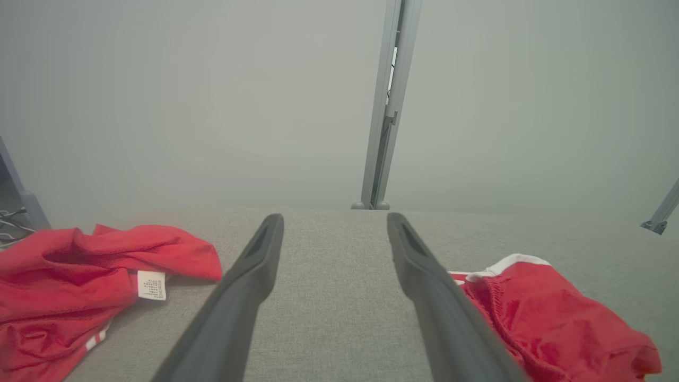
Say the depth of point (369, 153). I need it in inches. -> I'd estimate 28.0 inches.
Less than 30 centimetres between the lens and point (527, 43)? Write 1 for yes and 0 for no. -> 0
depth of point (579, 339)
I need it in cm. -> I'd estimate 19.1 centimetres.
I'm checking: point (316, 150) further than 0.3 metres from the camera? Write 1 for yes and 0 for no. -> 1
